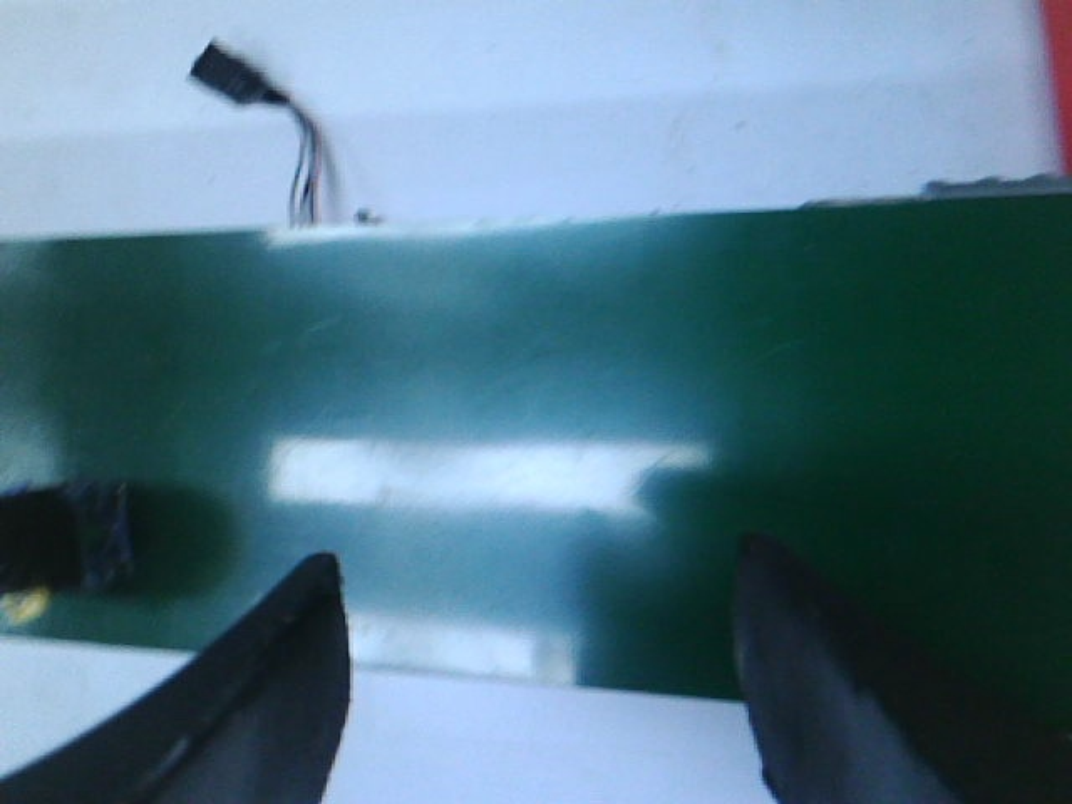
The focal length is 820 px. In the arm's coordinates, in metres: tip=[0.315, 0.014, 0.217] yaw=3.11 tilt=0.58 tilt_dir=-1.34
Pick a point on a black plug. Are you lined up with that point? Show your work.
Black plug: pixel (221, 71)
Spot straight below the gripper: (625, 578)
Error right in the image ≈ -0.169 m
Error up in the image ≈ 0.213 m
Image right, in the arm's axes = (cos(yaw), sin(yaw)) = (cos(3.11), sin(3.11)) = (-1.000, 0.032)
Image up, in the arm's axes = (-sin(yaw), cos(yaw)) = (-0.032, -1.000)
Move = error right × image right + error up × image up = -0.169 × (-1.000, 0.032) + 0.213 × (-0.032, -1.000) = (0.162, -0.218) m
Target = tip + move = (0.315, 0.014) + (0.162, -0.218) = (0.477, -0.204) m
Length of the move = √(0.162² + (-0.218)²) = 0.272 m
Lined up (within 0.02 m)? 0.272 ≥ 0.02, so no
